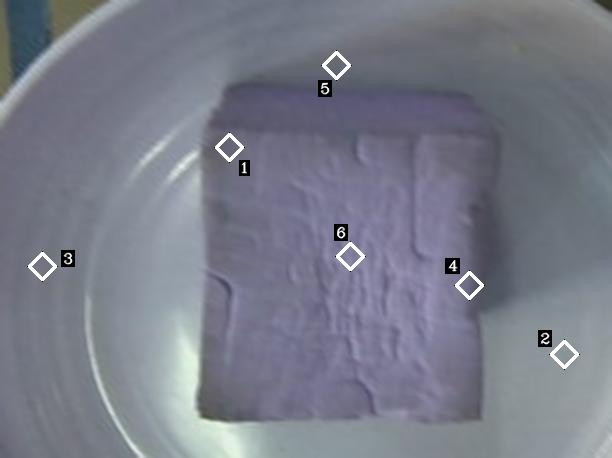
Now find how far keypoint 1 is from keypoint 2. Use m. Around 0.111 m.
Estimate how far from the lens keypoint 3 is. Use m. 0.270 m, roughly.
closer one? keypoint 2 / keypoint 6 The closer one is keypoint 6.
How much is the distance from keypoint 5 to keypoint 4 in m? It's about 0.064 m.
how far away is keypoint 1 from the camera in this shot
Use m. Somewhere near 0.234 m.
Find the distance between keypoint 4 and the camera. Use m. It's about 0.239 m away.
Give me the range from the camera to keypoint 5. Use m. It's about 0.261 m away.
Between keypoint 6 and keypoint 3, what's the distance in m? Estimated: 0.080 m.
